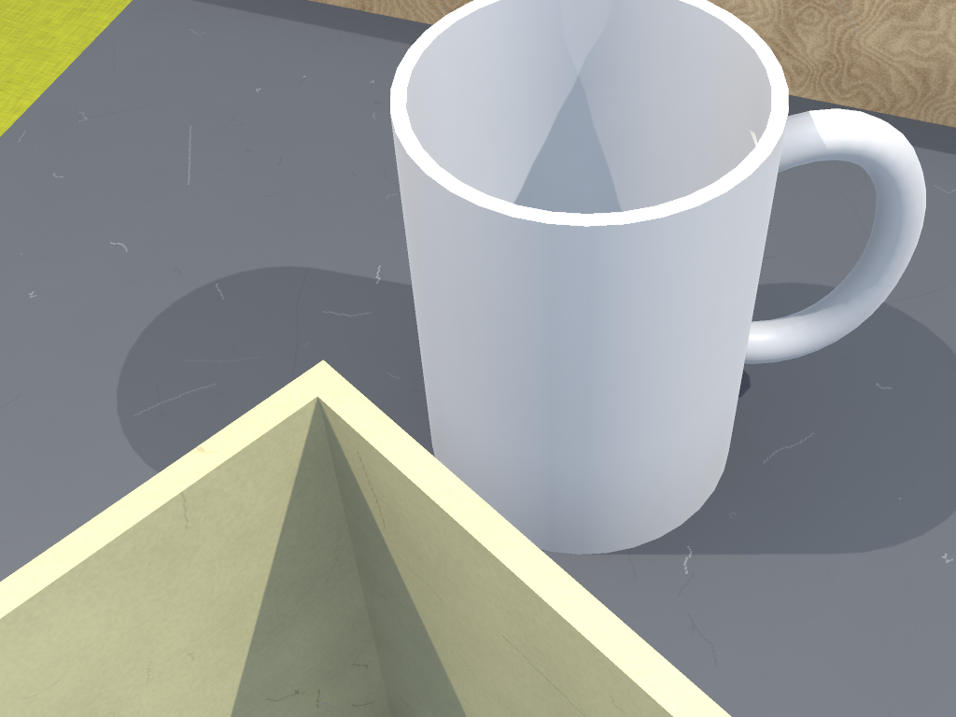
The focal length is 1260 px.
Distance between the spot at pixel (468, 233) and the mug at (616, 308) please
=> 3.0 cm.
Compute the depth of the mug at (616, 308) in camera coordinates.
=> 22.5 cm.
Which one is deeper in the image, the spot at pixel (468, 233) or the spot at pixel (454, 492)?
=> The spot at pixel (468, 233).
between the spot at pixel (379, 403) and the spot at pixel (47, 37) which is further from camera
=> The spot at pixel (47, 37).
Need to know the nearer one: the spot at pixel (812, 595) or the spot at pixel (234, 153).
=> The spot at pixel (812, 595).
